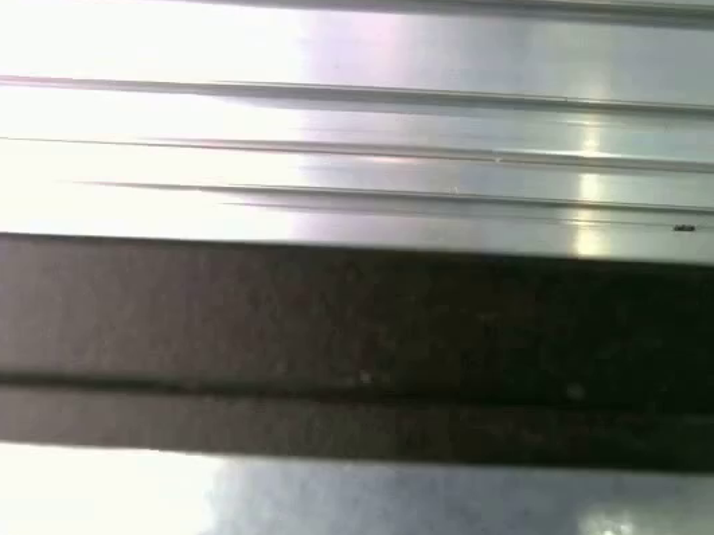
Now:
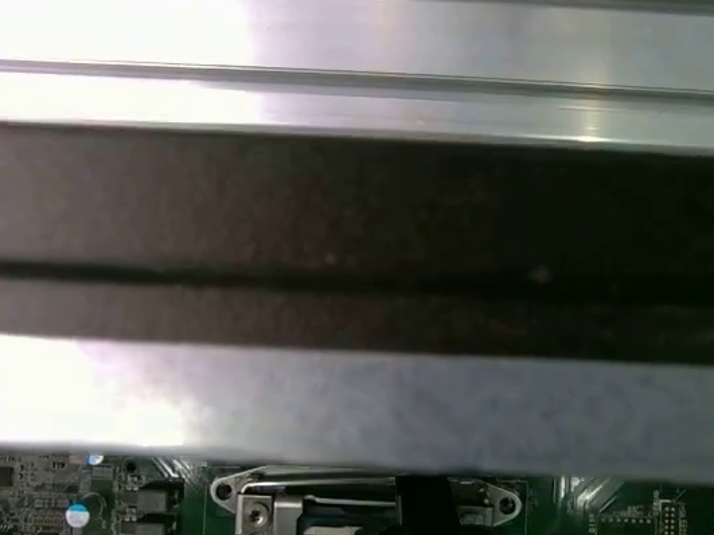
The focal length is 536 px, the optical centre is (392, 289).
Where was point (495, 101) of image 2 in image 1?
[500, 115]
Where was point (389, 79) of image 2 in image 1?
[395, 94]
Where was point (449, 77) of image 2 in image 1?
[455, 91]
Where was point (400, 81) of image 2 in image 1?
[406, 96]
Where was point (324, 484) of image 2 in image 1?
hidden
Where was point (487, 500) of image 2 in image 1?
hidden
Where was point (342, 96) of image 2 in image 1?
[349, 110]
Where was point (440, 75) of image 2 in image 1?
[446, 90]
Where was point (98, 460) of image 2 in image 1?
hidden
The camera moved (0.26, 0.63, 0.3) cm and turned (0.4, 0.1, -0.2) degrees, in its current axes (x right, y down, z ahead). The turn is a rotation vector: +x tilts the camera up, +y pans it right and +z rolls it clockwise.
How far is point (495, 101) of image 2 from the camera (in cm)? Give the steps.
Same point in image 1: (500, 115)
Lens distortion: small
With the camera's turn undone = (500, 115) rotated by (-0.4, -0.1, 0.2) degrees = (499, 120)
Shift in y = 120 - 101 = 19 px
Pixels from centre = 120 - 289 = -169 px
Depth = (focal length · move down - pixels from centre · move ahead) / shift = (536 · 0.63 - (-169) · 0.3) / 19 = (337.68 - (-50.7)) / 19 = 388.38 / 19 = 20.4 cm
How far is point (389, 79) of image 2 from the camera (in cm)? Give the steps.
Same point in image 1: (395, 94)
Lens distortion: small
With the camera's turn undone = (395, 94) rotated by (-0.4, -0.1, 0.2) degrees = (395, 98)
Shift in y = 98 - 79 = 19 px
Pixels from centre = 98 - 289 = -191 px
Depth = (focal length · move down - pixels from centre · move ahead) / shift = (536 · 0.63 - (-191) · 0.3) / 19 = (337.68 - (-57.3)) / 19 = 394.98 / 19 = 20.8 cm
